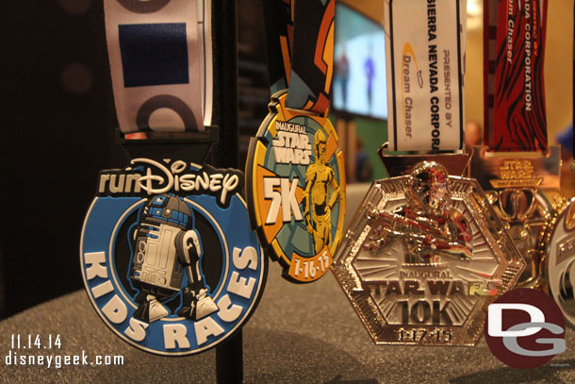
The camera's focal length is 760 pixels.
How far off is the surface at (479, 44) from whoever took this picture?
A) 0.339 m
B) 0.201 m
A) 0.339 m
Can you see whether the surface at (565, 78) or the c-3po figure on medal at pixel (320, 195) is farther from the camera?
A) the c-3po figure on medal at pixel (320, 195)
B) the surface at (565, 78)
B) the surface at (565, 78)
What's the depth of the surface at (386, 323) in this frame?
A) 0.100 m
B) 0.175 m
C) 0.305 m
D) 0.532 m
C) 0.305 m
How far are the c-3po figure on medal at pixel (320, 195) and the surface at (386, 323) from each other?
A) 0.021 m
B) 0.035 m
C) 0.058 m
C) 0.058 m
